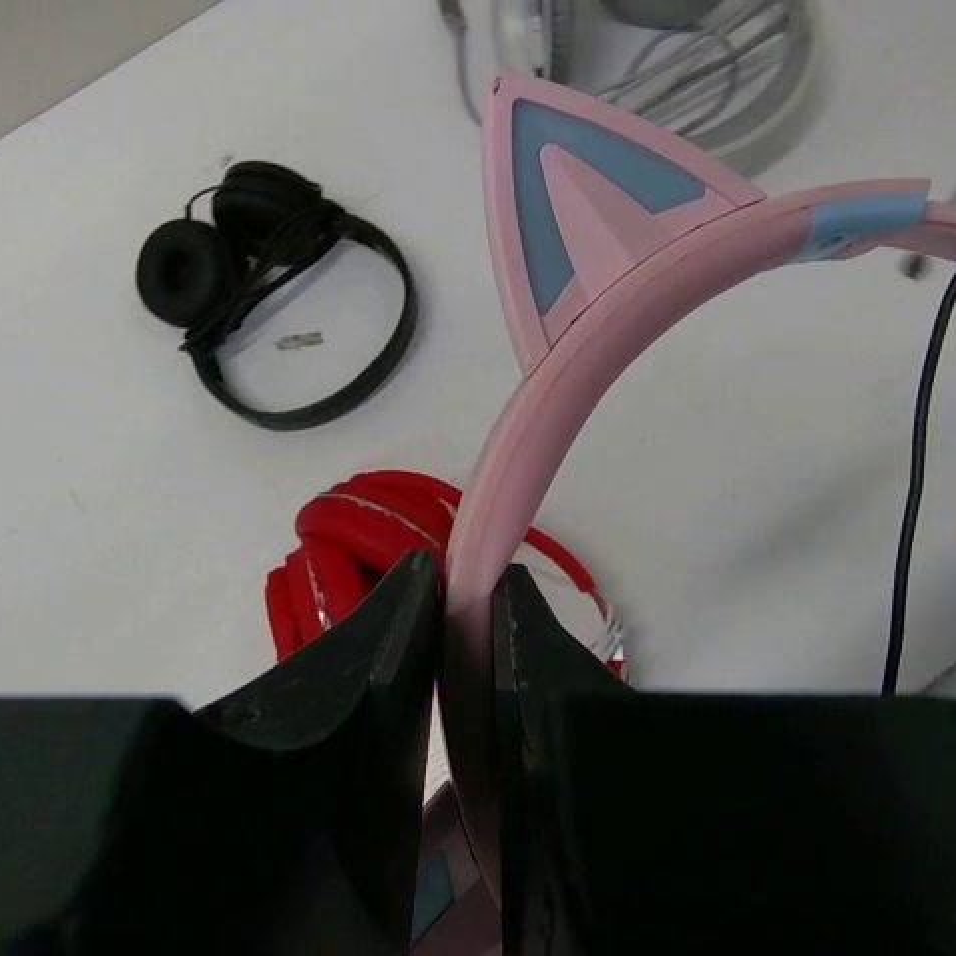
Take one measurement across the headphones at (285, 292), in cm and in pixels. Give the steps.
Real span ≈ 14.3 cm
Opposite edges: (196, 372), (366, 221)
Span in pixels = √((366 - 196)² + (372 - 221)²) = 227 px
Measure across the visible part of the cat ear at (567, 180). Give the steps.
Real span ≈ 4.0 cm
Opposite edges: (494, 81), (632, 267)
Span in pixels = √((632 - 494)² + (267 - 81)²) = 232 px
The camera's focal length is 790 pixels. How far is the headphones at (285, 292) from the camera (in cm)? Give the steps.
Distance from the camera = focal length · real span / span in pixels = 790 · 14.3 / 227 = 49.8 cm
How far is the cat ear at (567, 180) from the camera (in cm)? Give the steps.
Distance from the camera = focal length · real span / span in pixels = 790 · 4.0 / 232 = 13.6 cm
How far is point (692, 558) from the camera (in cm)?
43.6
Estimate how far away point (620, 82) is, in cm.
53.7
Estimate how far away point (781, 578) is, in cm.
42.7
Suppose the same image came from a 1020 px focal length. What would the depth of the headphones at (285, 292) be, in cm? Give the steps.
Distance from the camera = focal length · real span / span in pixels = 1020 · 14.3 / 227 = 64.3 cm
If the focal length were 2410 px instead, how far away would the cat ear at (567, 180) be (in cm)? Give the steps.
Distance from the camera = focal length · real span / span in pixels = 2410 · 4.0 / 232 = 41.6 cm
